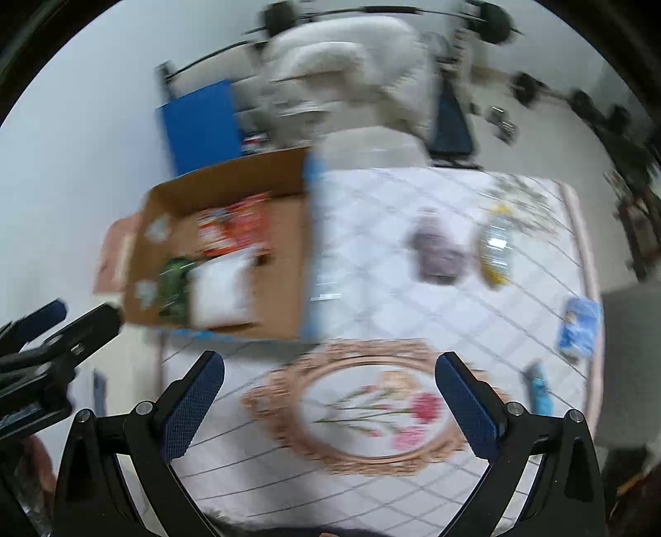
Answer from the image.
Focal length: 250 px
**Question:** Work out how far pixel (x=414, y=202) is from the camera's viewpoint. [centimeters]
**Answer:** Roughly 38.3 cm.

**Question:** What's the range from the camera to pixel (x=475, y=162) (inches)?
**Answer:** Roughly 44.9 in.

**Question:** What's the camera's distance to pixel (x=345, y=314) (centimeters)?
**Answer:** Roughly 36.1 cm.

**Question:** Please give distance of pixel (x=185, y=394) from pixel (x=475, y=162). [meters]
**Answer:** Roughly 1.544 m.

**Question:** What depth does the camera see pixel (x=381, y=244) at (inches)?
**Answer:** Roughly 14.8 in.

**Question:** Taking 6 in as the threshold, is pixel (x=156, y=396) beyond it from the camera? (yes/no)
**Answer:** Yes.

